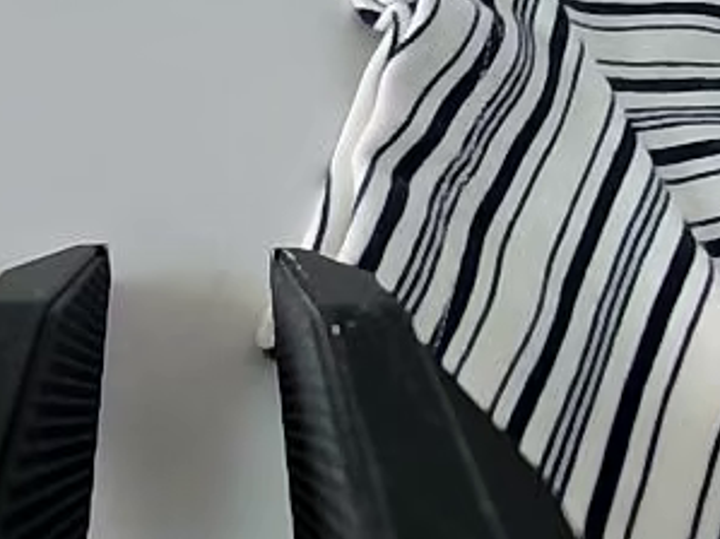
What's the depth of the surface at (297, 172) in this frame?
~118mm.
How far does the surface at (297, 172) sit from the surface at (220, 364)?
~35mm.
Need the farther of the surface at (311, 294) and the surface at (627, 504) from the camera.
The surface at (627, 504).
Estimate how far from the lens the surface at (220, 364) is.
~102mm.
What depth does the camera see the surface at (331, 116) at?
~124mm.
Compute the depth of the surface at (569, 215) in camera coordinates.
~135mm.
